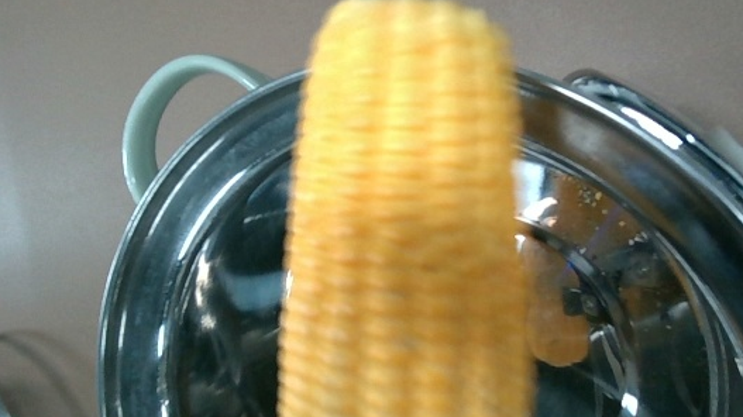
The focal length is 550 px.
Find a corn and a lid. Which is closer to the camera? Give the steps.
Corn: at (408, 392), depth ≈ 9.6 cm
Lid: at (690, 335), depth ≈ 15.8 cm
Depths: 9.6 < 15.8
Closer to the camera: corn
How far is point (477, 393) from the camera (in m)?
0.098
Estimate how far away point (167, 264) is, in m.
0.173
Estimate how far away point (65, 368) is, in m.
0.412
